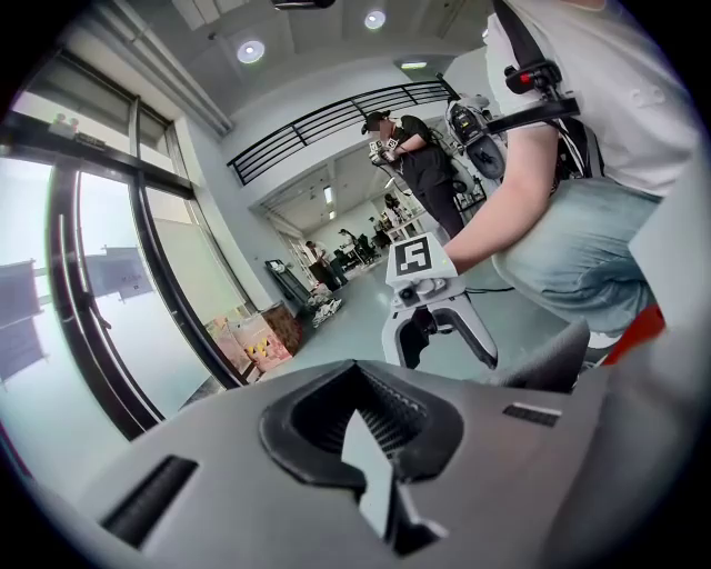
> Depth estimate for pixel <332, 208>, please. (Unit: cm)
598.4
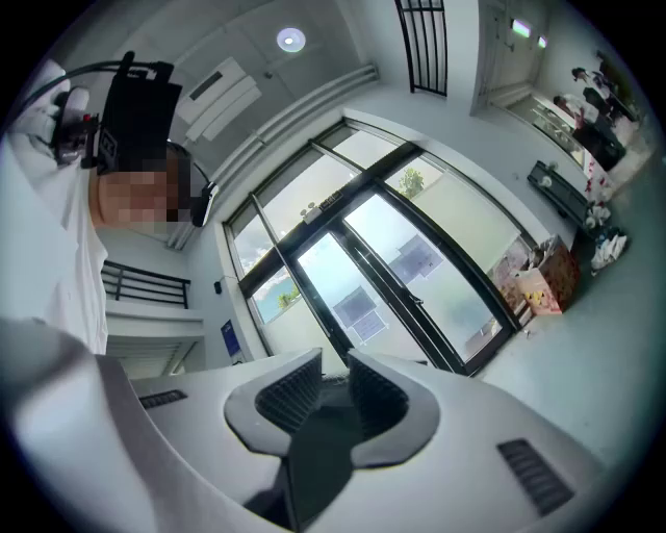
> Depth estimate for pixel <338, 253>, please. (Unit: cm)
195.3
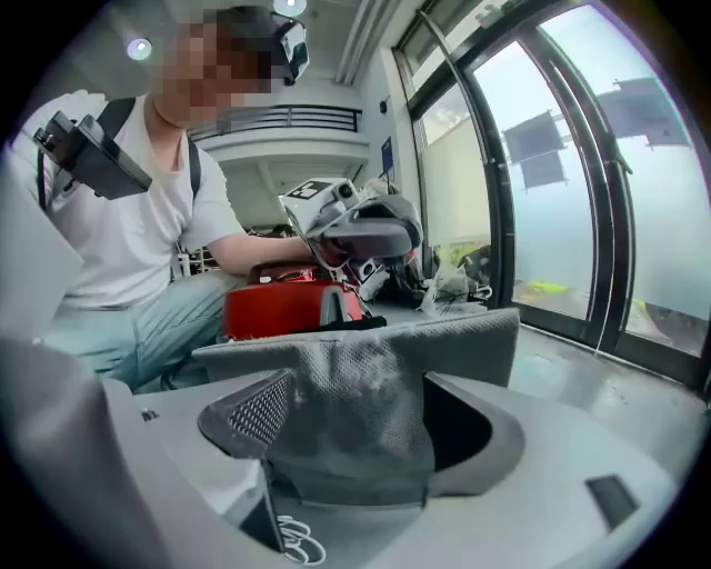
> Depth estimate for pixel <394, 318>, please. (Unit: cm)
135.5
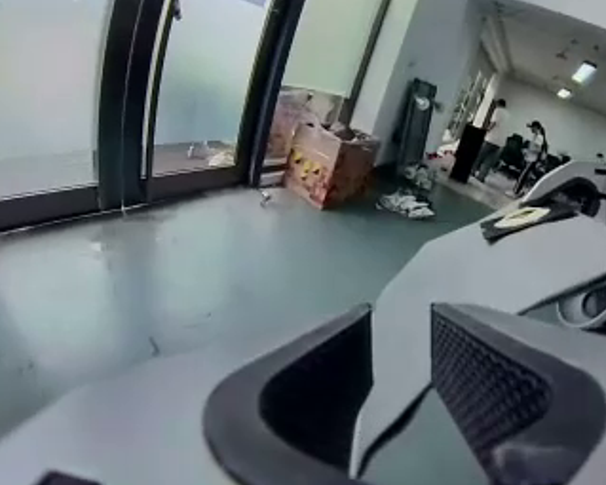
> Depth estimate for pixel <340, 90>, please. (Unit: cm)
226.7
